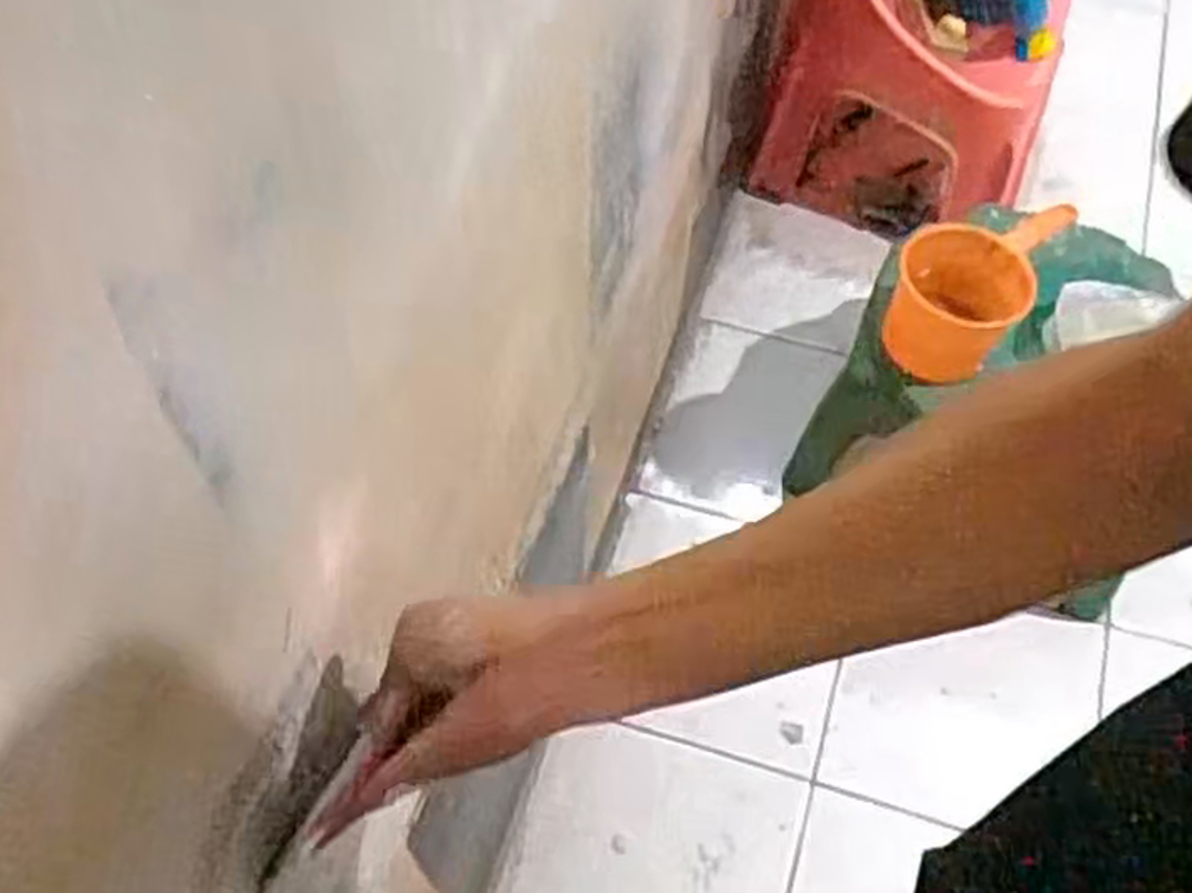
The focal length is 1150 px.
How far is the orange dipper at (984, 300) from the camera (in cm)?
130.5
